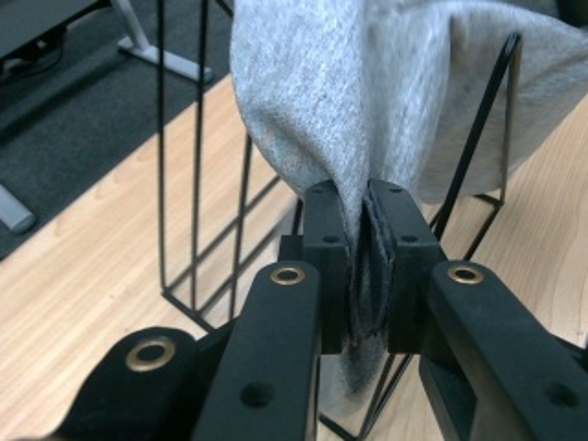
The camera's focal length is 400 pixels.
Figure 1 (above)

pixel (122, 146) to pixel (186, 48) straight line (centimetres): 56.3
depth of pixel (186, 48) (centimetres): 169.7
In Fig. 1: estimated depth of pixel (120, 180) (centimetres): 35.3
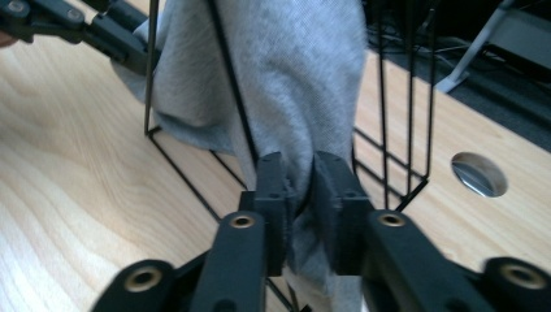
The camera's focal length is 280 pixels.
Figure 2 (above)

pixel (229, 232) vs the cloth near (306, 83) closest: pixel (229, 232)
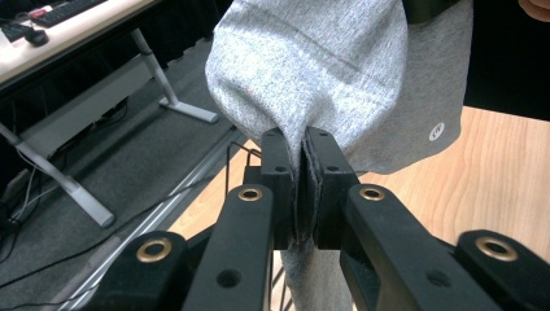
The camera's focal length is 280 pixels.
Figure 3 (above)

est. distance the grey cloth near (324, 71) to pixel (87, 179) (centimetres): 179.0
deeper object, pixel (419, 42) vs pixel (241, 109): pixel (419, 42)
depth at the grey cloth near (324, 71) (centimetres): 14.9
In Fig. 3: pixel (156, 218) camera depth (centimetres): 131.1
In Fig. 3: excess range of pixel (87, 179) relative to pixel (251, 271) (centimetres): 151.5
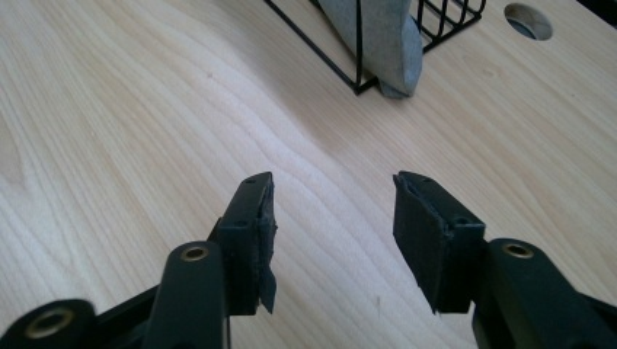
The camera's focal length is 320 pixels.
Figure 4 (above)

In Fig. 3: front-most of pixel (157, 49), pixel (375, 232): pixel (375, 232)
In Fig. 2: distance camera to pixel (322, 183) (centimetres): 8.8
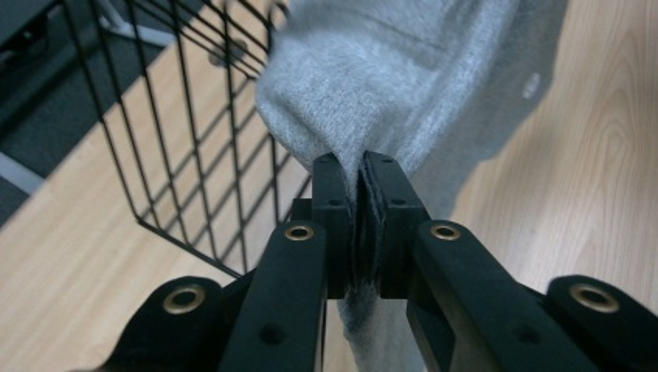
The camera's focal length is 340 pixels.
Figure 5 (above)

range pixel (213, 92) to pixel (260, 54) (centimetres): 6.7
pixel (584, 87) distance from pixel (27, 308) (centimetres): 53.0
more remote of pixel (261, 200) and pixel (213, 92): pixel (213, 92)
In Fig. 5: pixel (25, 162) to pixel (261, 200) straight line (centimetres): 147.4
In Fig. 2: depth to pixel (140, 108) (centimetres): 26.8
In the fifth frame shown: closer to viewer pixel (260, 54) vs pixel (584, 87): pixel (584, 87)
